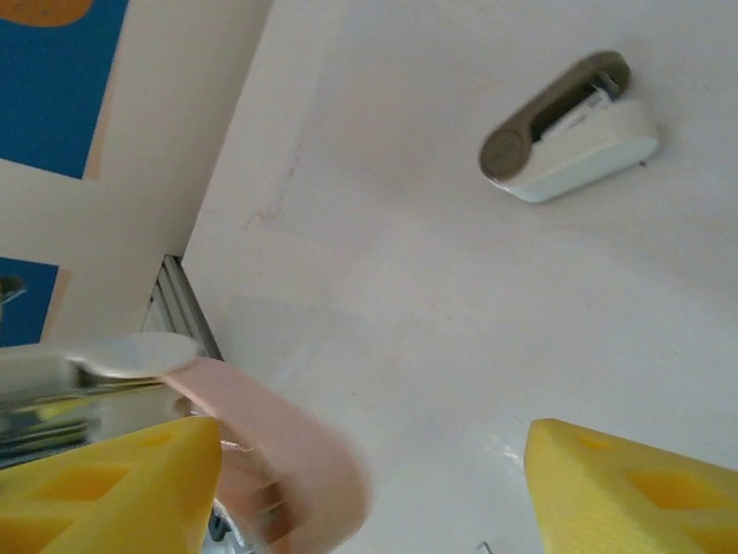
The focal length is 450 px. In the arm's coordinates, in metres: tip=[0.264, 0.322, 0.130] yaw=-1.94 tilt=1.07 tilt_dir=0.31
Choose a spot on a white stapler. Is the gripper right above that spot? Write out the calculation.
White stapler: pixel (578, 133)
Where the gripper would land: (611, 425)
Gap right in the picture ≈ 0.013 m (as if seen from straight overhead; perspective puts the point's pixel left of the landing spot)
Gap up in the picture ≈ 0.108 m
Picture right, in the arm's axes = (cos(yaw), sin(yaw)) = (cos(-1.94), sin(-1.94)) = (-0.361, -0.933)
Picture up, in the arm's axes = (-sin(yaw), cos(yaw)) = (0.933, -0.361)
Move = gap right · picture right + gap up · picture up = 0.013 · (-0.361, -0.933) + 0.108 · (0.933, -0.361) = (0.096, -0.051) m
Goal = tip + move = (0.264, 0.322) + (0.096, -0.051) = (0.360, 0.271) m
Distance to move = √(0.096² + (-0.051)²) = 0.109 m
Lined up (within 0.02 m)? 0.109 ≥ 0.02, so no
